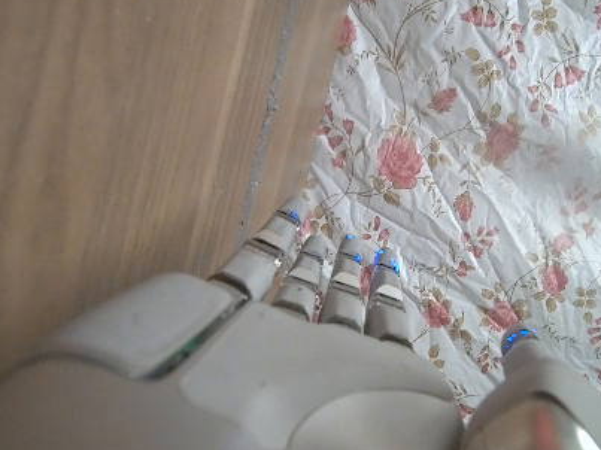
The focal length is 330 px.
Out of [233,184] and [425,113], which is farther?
[425,113]

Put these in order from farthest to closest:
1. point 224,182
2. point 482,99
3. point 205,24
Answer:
point 482,99 > point 224,182 > point 205,24

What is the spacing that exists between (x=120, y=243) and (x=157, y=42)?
0.250 ft

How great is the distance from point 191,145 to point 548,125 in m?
0.55

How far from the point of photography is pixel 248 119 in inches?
10.30

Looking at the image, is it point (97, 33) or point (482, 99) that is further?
point (482, 99)

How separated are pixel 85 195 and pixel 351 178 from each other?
444 millimetres

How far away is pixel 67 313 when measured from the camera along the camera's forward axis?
5.57 inches

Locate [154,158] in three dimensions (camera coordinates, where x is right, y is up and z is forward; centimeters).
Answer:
(-6.2, 2.6, 16.8)

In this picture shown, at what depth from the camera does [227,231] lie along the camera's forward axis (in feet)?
0.90

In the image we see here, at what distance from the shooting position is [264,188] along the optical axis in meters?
0.34

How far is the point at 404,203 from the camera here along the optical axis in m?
0.53

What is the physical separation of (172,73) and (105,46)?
38mm

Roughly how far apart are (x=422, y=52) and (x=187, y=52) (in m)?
0.46

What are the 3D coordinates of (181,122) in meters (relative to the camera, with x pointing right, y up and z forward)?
(-0.055, 0.045, 0.182)

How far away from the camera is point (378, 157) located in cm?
53.8

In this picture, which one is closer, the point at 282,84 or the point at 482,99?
the point at 282,84

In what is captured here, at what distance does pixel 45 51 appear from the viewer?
0.11m

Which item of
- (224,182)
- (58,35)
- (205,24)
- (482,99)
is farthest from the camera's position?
(482,99)

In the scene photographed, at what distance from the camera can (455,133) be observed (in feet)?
1.71

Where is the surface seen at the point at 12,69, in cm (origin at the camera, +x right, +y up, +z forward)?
(-6.9, 3.5, 10.5)

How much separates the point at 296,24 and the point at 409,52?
29.2 cm

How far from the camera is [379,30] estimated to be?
53.5 centimetres
